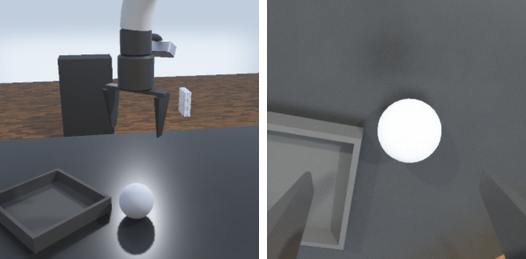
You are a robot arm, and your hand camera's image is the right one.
What's the distance to the ball from the camera position?
0.249 m, roughly.
Sighting down the gripper, is the ball within 0.0088 m of that line?
no
What is the distance that the fingertips are from the tray?
0.236 m in a straight line.
